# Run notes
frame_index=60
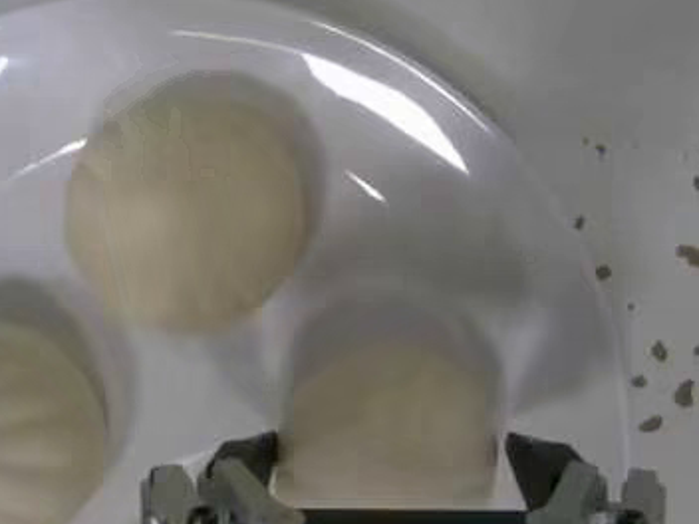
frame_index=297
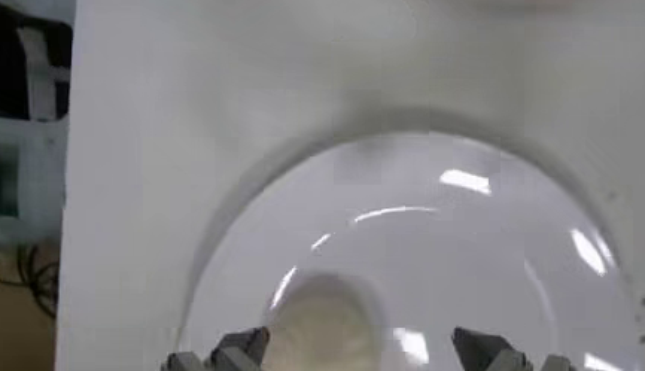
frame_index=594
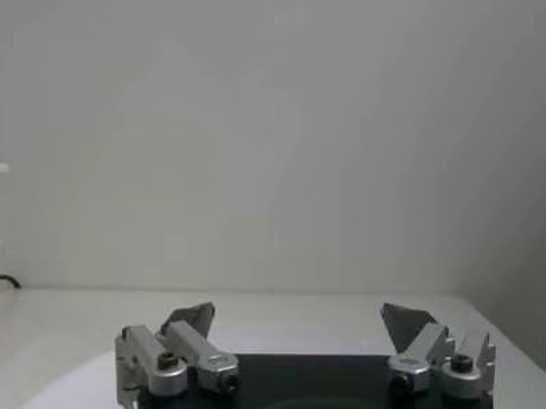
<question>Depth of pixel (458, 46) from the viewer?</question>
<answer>58.5 centimetres.</answer>
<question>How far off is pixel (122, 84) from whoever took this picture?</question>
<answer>62.1 centimetres.</answer>
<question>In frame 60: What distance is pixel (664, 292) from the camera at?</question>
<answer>25.6 centimetres.</answer>
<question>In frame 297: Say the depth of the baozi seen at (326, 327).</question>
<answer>33.9 centimetres.</answer>
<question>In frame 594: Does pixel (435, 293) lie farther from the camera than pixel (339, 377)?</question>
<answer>Yes.</answer>
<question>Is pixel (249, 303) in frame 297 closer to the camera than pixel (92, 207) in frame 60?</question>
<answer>No.</answer>
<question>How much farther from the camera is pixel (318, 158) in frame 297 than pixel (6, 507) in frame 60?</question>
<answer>12.8 centimetres.</answer>
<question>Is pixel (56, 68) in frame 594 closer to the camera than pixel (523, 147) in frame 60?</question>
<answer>No.</answer>
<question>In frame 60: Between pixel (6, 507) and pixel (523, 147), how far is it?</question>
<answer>21.9 centimetres.</answer>
